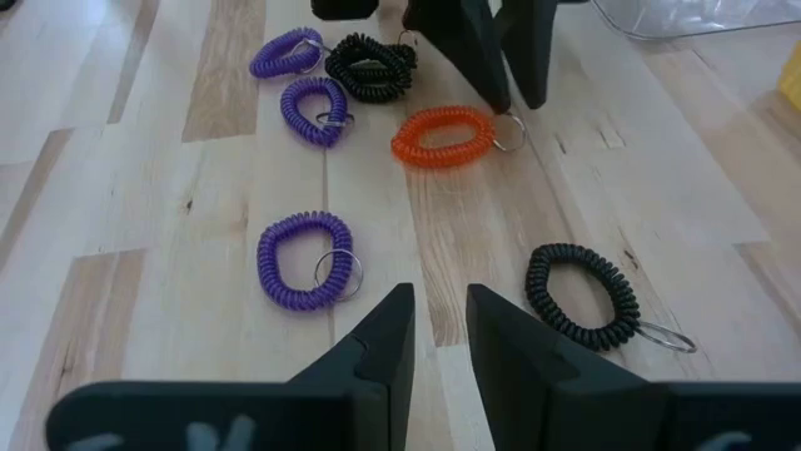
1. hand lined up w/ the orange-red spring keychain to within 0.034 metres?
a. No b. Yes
b
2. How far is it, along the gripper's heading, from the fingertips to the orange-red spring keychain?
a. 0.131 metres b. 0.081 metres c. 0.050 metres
a
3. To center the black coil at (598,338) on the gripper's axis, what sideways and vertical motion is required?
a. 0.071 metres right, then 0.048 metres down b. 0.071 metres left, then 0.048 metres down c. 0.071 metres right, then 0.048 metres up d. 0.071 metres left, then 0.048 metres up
a
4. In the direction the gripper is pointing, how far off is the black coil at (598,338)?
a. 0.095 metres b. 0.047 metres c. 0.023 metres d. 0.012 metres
b
